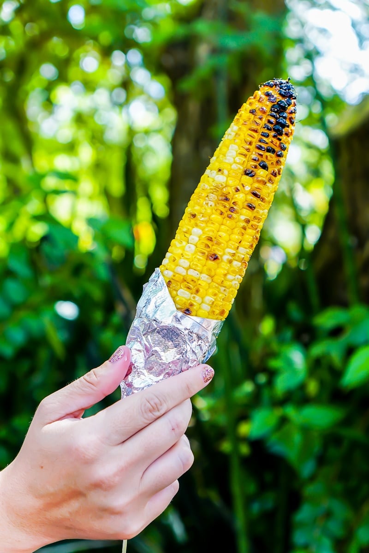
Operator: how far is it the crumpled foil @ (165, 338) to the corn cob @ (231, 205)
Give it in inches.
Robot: 3.6 inches.
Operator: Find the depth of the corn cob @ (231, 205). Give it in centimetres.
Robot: 46.3 centimetres.
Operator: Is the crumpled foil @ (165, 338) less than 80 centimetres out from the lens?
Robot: Yes.
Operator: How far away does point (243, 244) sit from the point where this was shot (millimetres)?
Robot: 463 millimetres.
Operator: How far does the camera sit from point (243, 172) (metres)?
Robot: 0.465 metres.
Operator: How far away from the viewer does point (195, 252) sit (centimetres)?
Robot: 45.8 centimetres.
